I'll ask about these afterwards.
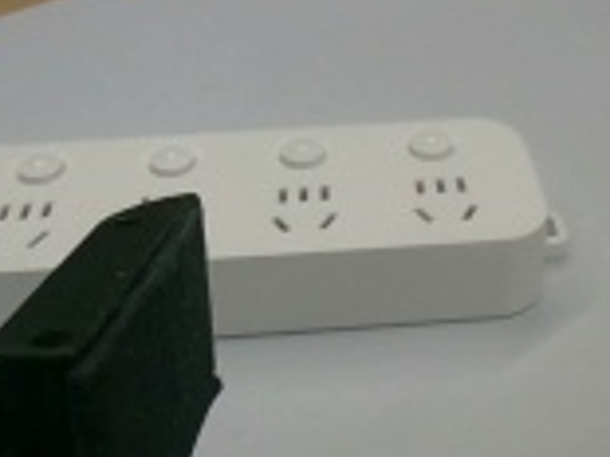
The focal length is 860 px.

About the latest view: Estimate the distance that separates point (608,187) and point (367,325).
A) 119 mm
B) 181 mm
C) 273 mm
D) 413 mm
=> A
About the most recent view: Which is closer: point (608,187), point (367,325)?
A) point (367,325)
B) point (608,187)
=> A
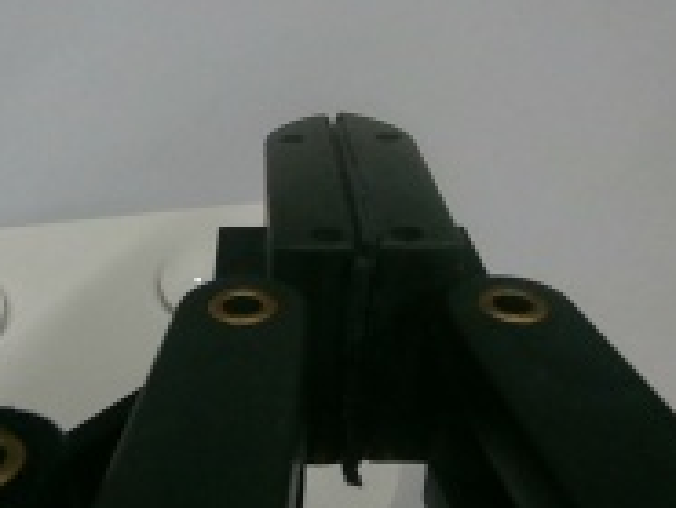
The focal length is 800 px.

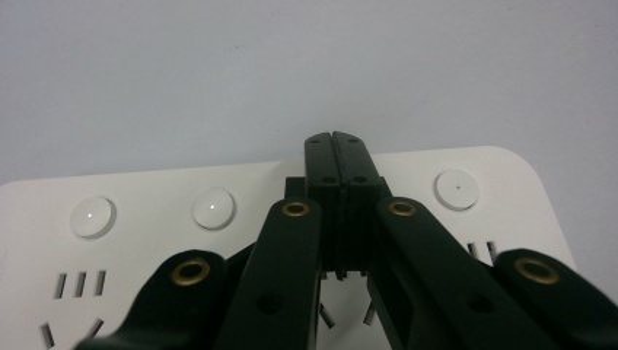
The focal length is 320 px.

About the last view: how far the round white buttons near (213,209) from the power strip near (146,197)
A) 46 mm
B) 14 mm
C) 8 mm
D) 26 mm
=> D
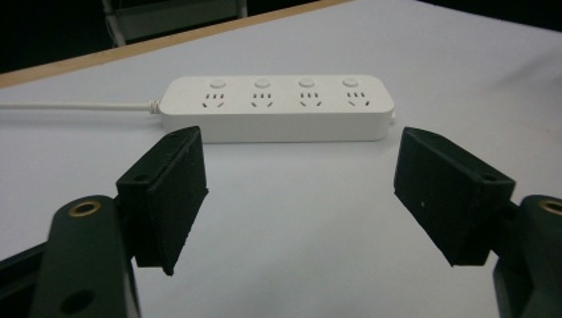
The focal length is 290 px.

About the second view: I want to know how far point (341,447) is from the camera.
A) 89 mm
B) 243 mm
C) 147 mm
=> A
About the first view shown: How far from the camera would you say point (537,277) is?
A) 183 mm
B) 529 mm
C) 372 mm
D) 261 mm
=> D
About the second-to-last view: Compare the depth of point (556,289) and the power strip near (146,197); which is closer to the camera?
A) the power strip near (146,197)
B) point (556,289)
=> B
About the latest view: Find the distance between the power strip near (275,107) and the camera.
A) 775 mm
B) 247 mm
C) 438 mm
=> B
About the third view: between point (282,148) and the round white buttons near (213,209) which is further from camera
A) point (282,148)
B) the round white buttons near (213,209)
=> A
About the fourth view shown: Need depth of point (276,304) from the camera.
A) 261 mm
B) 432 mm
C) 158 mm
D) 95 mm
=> C
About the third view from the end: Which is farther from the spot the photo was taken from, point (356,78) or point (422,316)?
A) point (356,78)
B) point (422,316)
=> A
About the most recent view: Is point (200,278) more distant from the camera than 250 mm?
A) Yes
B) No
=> B
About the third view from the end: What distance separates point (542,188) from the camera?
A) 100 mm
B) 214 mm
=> B
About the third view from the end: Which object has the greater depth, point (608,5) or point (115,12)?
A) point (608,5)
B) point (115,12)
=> A
